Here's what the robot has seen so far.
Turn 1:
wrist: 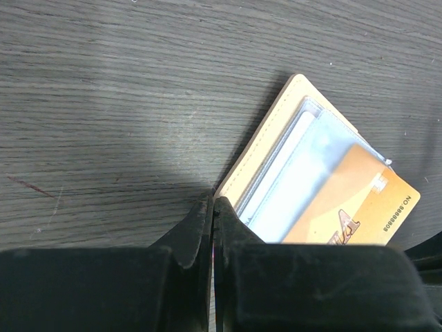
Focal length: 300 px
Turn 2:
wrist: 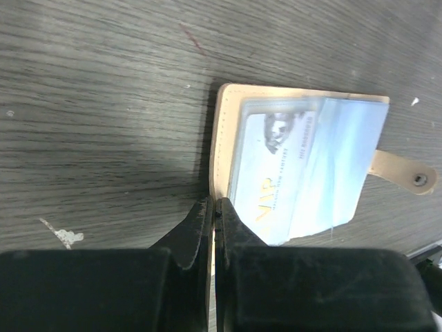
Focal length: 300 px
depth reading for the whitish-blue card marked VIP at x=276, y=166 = 170mm.
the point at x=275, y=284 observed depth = 32mm.
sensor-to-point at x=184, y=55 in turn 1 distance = 129mm.
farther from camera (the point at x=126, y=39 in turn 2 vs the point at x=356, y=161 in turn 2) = The point at x=356, y=161 in turn 2.
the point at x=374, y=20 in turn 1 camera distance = 181mm.
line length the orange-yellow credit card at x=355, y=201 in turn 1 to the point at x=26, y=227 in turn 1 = 164mm.
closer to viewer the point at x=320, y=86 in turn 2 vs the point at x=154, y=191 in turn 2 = The point at x=154, y=191 in turn 2.
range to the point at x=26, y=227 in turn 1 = 114mm.
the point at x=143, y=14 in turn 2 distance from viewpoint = 105mm.
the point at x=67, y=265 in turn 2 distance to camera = 33mm.
